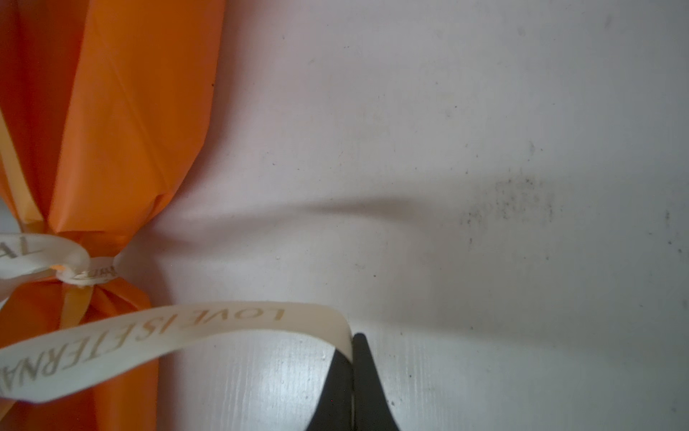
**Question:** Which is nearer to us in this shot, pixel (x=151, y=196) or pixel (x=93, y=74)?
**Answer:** pixel (x=93, y=74)

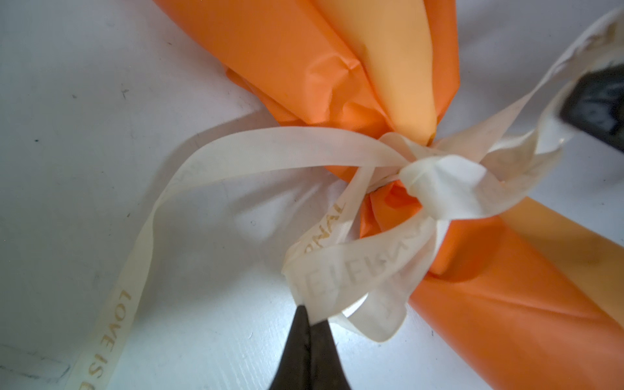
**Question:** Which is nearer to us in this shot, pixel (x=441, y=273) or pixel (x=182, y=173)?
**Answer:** pixel (x=441, y=273)

